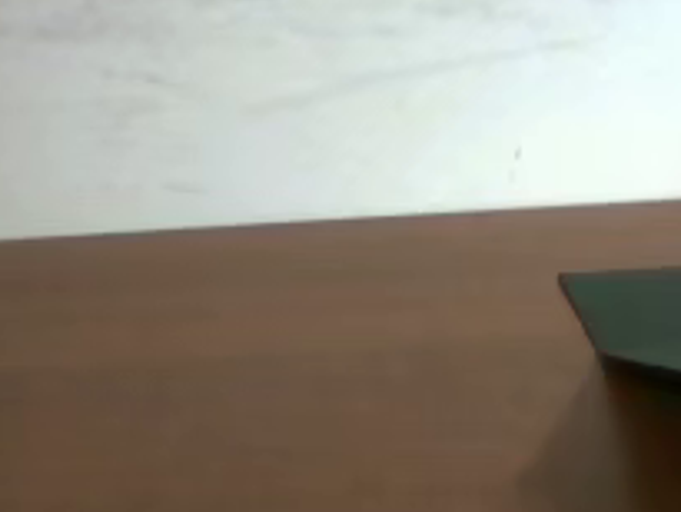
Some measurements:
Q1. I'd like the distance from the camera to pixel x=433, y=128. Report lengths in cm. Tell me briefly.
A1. 61.3 centimetres.

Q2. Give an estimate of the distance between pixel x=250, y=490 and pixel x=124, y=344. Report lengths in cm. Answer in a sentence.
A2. It comes to 13.2 centimetres.

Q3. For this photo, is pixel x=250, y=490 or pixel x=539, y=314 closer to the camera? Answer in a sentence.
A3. That's pixel x=250, y=490.

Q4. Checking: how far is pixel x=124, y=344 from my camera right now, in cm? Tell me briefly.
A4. 50.3 centimetres from the camera.

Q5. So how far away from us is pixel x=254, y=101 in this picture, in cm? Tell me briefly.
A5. About 59.6 centimetres.

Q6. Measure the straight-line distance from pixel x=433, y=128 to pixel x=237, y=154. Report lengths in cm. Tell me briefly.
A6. Straight line: 11.0 centimetres.

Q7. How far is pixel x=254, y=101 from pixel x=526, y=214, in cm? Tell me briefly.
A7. About 16.9 centimetres apart.

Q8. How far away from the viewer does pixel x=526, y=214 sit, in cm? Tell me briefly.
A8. About 63.3 centimetres.

